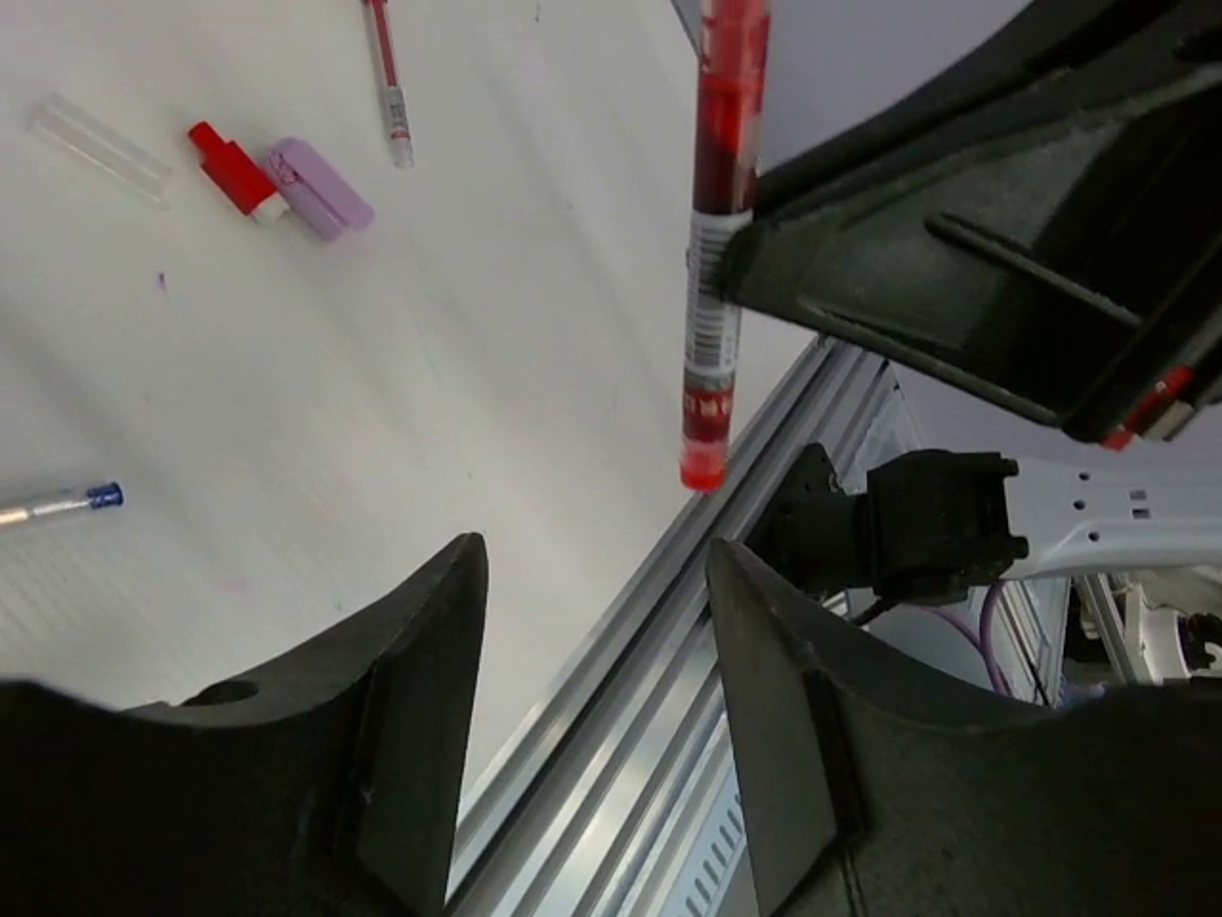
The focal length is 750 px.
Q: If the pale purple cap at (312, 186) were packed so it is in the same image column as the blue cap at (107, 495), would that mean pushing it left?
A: yes
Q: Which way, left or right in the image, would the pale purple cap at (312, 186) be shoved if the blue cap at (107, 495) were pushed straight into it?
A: right
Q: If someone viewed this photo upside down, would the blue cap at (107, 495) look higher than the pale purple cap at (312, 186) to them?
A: yes
